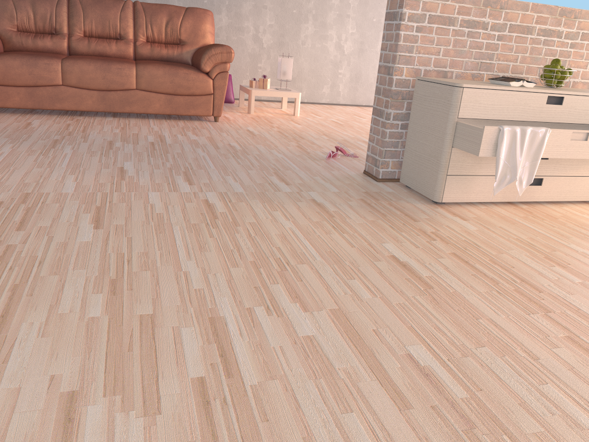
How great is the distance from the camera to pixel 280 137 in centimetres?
407

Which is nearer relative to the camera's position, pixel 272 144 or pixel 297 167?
pixel 297 167

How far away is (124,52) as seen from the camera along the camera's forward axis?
4.63 meters

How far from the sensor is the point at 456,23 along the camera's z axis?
2.81m

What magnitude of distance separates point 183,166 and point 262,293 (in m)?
1.58

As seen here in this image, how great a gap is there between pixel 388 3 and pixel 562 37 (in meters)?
1.10

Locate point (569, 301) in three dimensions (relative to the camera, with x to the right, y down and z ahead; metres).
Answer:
(0.91, 0.27, 1.69)

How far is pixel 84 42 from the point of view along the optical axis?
4.53 metres

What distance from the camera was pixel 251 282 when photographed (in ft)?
5.34

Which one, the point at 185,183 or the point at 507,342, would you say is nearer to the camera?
the point at 507,342

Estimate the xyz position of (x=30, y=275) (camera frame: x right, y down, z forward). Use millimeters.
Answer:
(-799, 165, 1545)

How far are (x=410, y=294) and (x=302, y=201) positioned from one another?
3.22ft

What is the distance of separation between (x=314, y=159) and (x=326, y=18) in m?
3.45

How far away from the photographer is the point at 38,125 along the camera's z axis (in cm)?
372

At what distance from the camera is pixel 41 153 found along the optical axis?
2.95 metres

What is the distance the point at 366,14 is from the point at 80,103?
3787 millimetres

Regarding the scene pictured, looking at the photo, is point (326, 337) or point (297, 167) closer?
point (326, 337)

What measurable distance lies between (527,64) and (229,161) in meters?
1.87

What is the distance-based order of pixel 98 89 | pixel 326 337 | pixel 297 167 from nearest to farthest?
pixel 326 337 → pixel 297 167 → pixel 98 89

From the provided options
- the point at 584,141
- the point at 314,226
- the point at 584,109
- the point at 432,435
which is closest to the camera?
the point at 432,435

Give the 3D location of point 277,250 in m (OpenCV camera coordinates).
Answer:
(-0.06, 0.11, 1.90)

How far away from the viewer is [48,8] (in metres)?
4.47

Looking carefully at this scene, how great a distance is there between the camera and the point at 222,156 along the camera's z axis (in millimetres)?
3282
